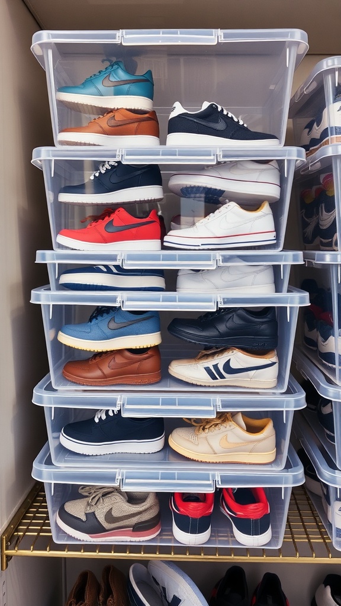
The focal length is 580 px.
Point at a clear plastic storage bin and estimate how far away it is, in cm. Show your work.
Pixel: (157, 300)
Opposite edges: (45, 327), (295, 327)
Span in the image = 295 - 45 = 250 px
Physical span: about 63.6 cm
Distance = focal length * physical span / span in the image = 580 * 63.6 / 250 = 147.6 cm
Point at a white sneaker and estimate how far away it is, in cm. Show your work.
Pixel: (227, 229)
Opposite edges: (163, 241), (272, 221)
Span in the image = sqrt((272 - 163)^2 + (241 - 221)^2) = 111 px
Physical span: about 28.0 cm
Distance = focal length * physical span / span in the image = 580 * 28.0 / 111 = 146.3 cm
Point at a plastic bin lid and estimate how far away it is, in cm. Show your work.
Pixel: (174, 464)
Opposite edges: (32, 468), (303, 472)
Span in the image = sqrt((303 - 32)^2 + (472 - 468)^2) = 271 px
Physical span: about 68.8 cm
Distance = focal length * physical span / span in the image = 580 * 68.8 / 271 = 147.2 cm
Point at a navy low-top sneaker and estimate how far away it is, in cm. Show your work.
Pixel: (212, 128)
Opposite edges: (169, 122), (277, 140)
Span in the image = sqrt((277 - 169)^2 + (140 - 122)^2) = 109 px
Physical span: about 27.3 cm
Distance = focal length * physical span / span in the image = 580 * 27.3 / 109 = 145.3 cm
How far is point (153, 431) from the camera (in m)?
1.515
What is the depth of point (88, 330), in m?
1.513
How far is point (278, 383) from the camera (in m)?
1.527
